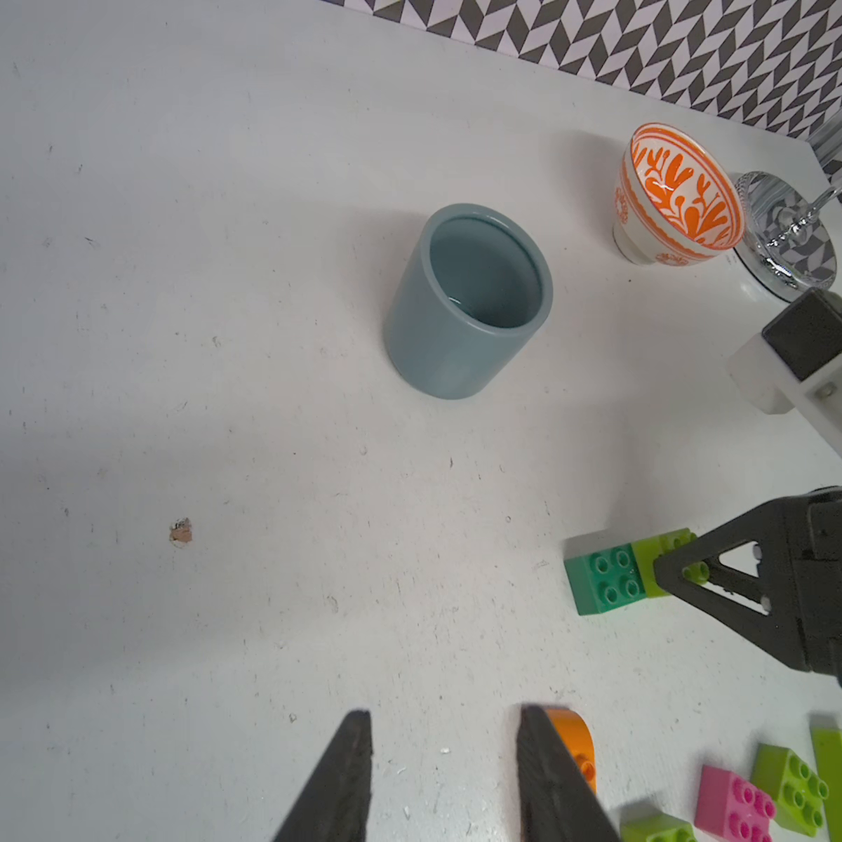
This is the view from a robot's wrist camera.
1. What's the grasp width for the grey-blue cup (inches)? Roughly is fine. Don't use digits.
three inches
2. I'd like the distance from the camera to the grey-blue cup. Give it in inches. Roughly is fine. Don't use digits.
eleven inches
3. How far back from the lens is the pink brick (inches)? Roughly is fine. Don't use digits.
ten inches
4. The grey-blue cup located at (476,290) is how far from the pink brick located at (734,811) (inches)? Roughly is fine. Don't use digits.
twelve inches
